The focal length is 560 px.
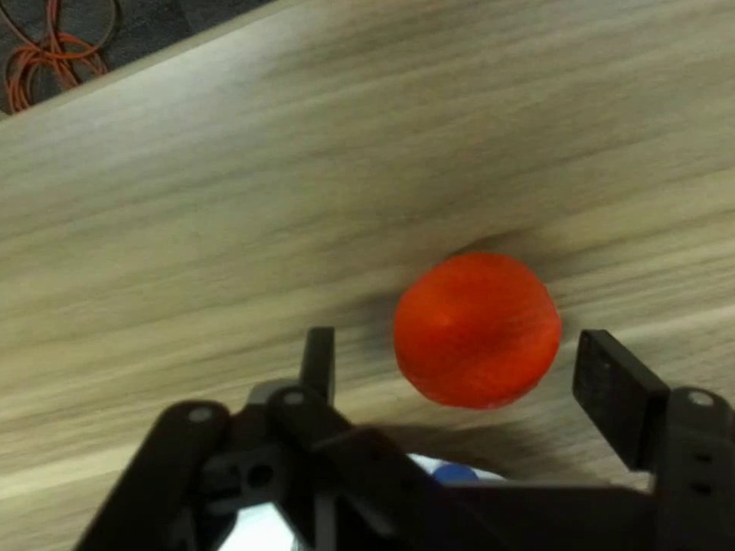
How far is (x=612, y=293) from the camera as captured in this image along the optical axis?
0.578 ft

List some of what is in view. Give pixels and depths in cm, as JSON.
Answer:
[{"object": "red-orange ball", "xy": [478, 330], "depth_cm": 13.5}]

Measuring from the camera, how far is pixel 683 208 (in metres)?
0.16

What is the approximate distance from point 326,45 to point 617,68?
0.253 ft

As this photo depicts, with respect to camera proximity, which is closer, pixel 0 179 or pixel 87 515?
pixel 0 179

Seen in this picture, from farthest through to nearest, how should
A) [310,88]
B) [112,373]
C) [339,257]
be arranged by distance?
[112,373], [339,257], [310,88]

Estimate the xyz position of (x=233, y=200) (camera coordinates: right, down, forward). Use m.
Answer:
(-0.041, -0.023, 0.171)

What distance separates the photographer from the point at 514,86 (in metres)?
0.15

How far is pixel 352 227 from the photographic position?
0.17 m

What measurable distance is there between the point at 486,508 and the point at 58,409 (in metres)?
0.18

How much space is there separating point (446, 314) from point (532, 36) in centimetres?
7.6

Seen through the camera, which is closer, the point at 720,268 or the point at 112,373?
the point at 720,268

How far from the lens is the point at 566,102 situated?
154 mm

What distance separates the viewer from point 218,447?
4.12 inches

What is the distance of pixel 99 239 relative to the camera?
179 millimetres

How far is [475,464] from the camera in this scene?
0.21 meters

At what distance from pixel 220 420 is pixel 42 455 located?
6.12 inches

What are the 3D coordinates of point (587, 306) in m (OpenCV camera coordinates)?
(0.069, 0.010, 0.179)
